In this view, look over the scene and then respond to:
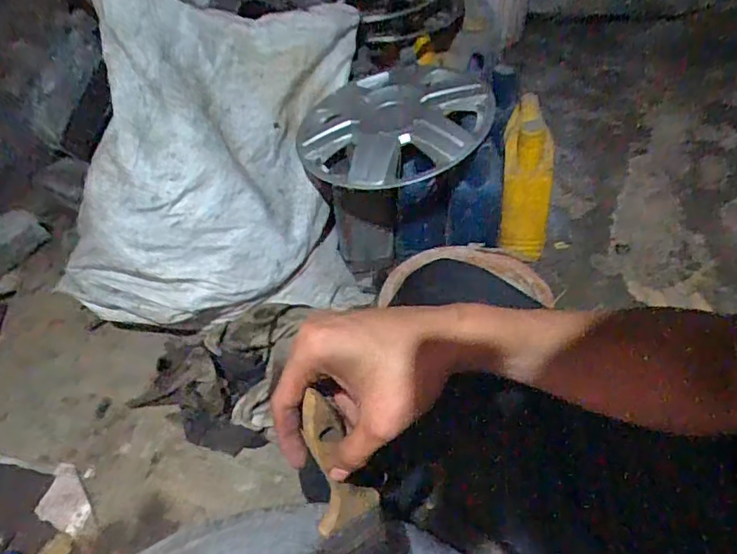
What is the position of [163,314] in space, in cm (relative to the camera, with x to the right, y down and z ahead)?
(-35.0, 6.5, 93.0)

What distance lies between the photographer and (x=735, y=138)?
1185 mm

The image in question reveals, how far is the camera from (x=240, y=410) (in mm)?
799

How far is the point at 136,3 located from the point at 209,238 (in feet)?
1.361

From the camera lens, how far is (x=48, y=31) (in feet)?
3.616

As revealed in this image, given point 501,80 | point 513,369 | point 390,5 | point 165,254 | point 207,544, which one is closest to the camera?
point 513,369

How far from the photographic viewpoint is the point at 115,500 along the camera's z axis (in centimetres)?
79.0

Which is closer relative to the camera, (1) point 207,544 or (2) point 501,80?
(1) point 207,544

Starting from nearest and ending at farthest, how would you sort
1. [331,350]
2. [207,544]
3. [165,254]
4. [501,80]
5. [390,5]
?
1. [331,350]
2. [207,544]
3. [165,254]
4. [501,80]
5. [390,5]

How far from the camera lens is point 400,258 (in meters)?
1.108

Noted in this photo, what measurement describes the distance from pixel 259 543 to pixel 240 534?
1.9 cm

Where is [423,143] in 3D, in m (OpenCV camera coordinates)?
(0.092, -0.217, 0.876)

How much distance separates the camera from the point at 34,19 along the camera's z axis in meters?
1.088

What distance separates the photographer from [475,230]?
42.91 inches

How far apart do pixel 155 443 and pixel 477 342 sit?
0.716 meters

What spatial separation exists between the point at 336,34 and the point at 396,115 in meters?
0.239

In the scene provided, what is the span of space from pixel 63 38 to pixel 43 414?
731 millimetres

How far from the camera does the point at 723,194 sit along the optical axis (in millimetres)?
1173

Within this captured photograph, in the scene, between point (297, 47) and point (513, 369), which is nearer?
point (513, 369)

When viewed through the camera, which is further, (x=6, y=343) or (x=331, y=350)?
(x=6, y=343)

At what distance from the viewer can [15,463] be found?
865 mm

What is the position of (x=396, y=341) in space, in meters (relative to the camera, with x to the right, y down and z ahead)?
(0.016, 0.036, 0.294)

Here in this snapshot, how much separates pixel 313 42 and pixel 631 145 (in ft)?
2.605
